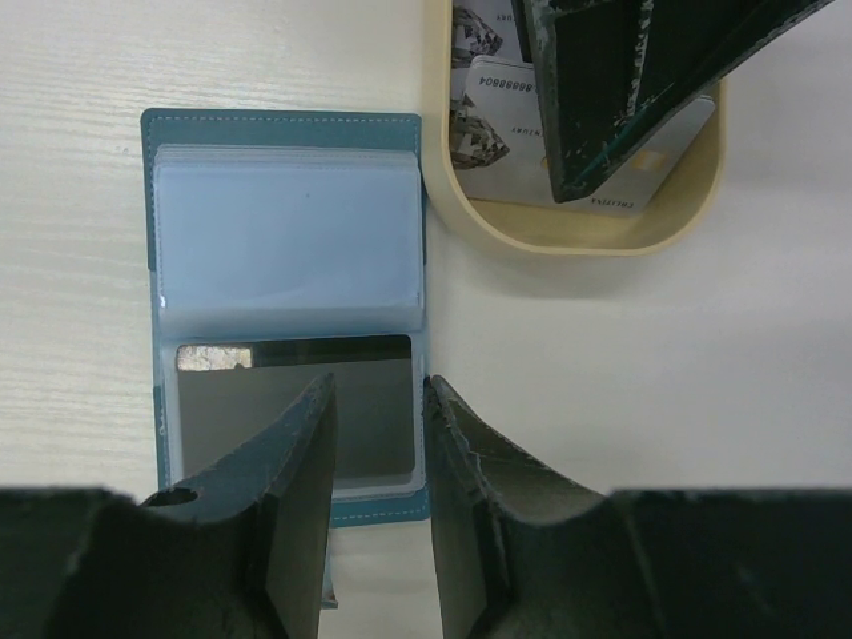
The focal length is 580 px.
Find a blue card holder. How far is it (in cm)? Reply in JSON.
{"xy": [282, 189], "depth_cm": 20.8}
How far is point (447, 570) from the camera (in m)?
0.091
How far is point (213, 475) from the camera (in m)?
0.084
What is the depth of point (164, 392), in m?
0.208
